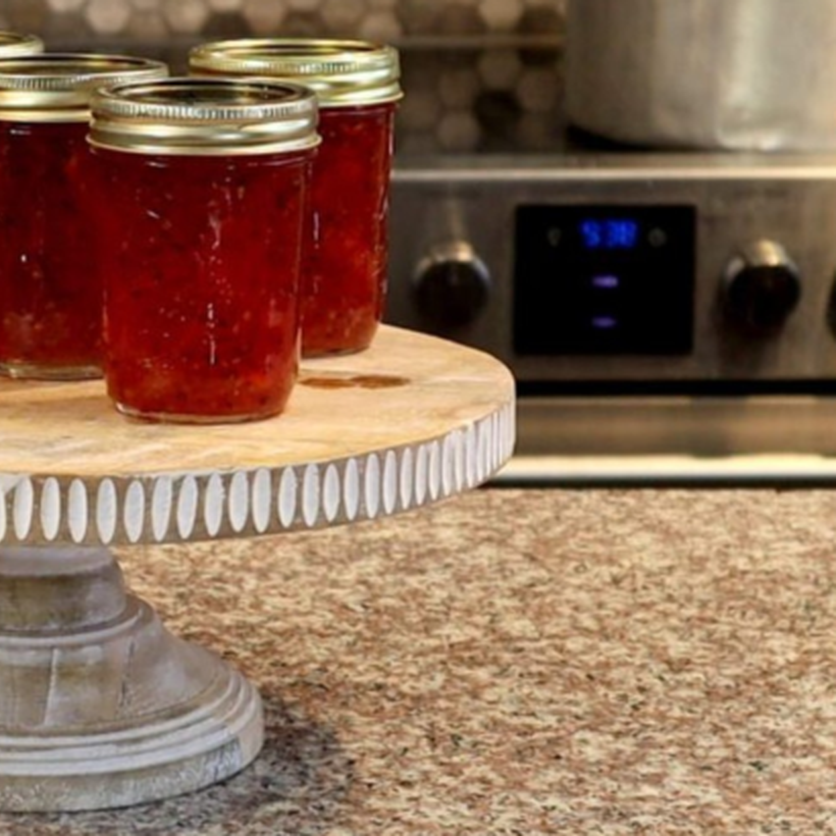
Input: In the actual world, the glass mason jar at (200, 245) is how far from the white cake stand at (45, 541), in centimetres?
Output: 11.8 cm
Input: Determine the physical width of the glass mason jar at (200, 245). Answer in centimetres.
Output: 6.3 cm
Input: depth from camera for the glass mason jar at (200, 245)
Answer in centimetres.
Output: 116.4 cm
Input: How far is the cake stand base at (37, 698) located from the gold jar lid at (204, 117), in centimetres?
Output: 18.9 cm
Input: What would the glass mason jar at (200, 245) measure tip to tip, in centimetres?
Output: 10.5 cm
